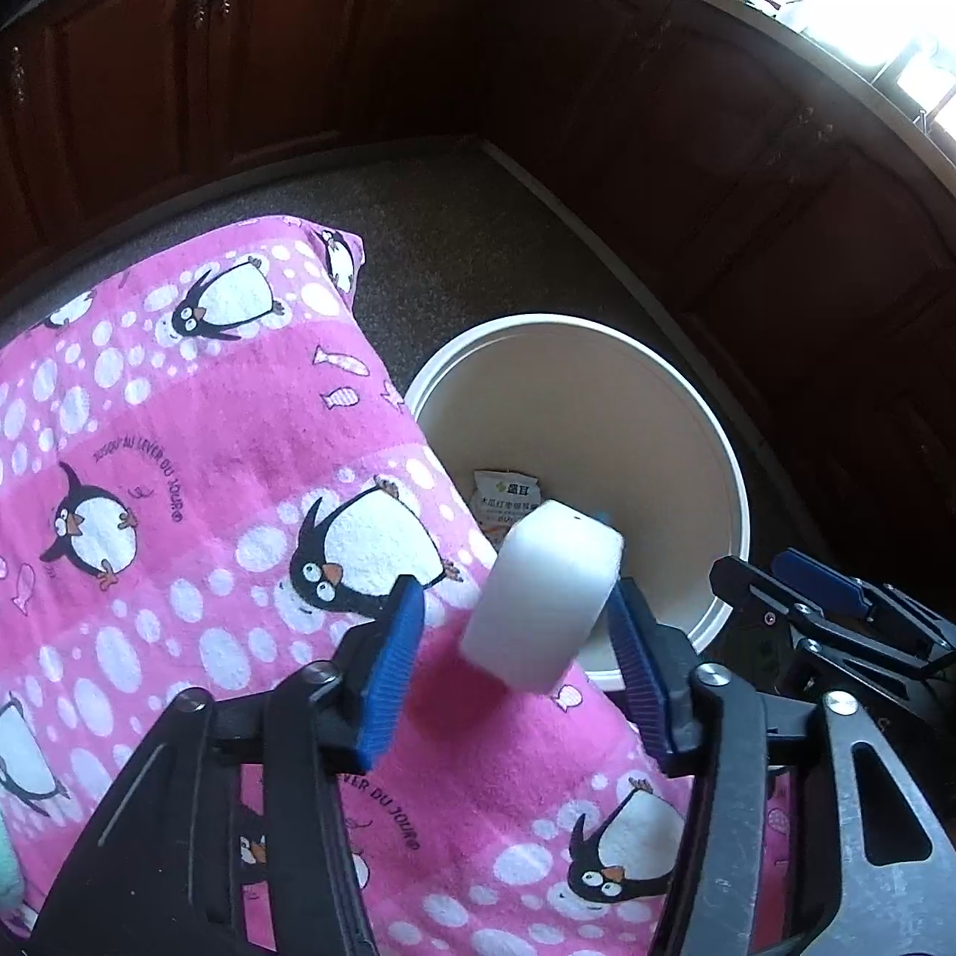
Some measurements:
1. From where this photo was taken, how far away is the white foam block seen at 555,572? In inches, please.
4.2in
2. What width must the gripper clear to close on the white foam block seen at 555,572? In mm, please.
28mm
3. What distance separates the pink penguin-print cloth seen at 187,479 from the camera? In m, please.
0.135m
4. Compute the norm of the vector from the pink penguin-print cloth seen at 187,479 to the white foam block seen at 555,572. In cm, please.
13.5cm
